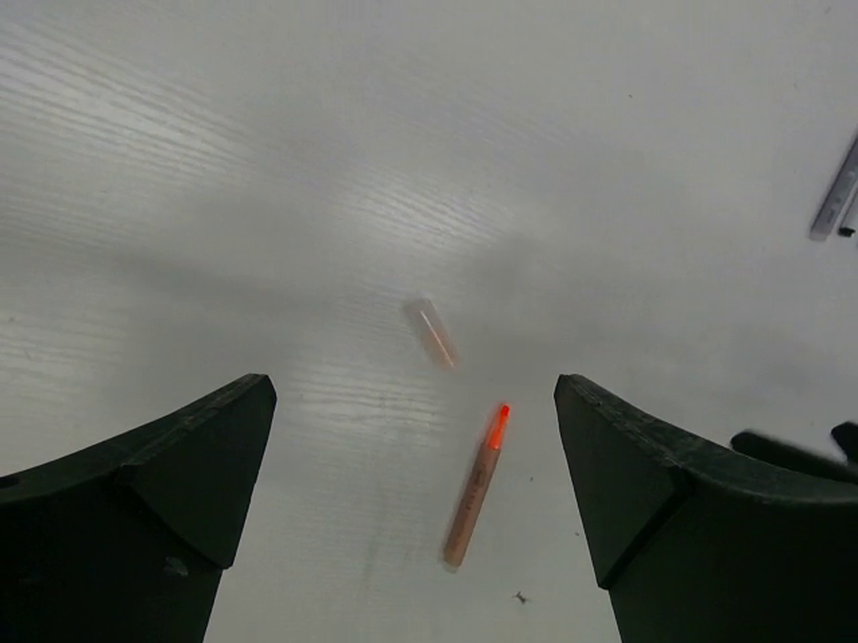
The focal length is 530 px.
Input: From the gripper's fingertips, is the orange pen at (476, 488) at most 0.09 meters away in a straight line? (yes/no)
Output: No.
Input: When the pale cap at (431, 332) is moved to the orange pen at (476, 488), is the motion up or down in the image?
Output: Down.
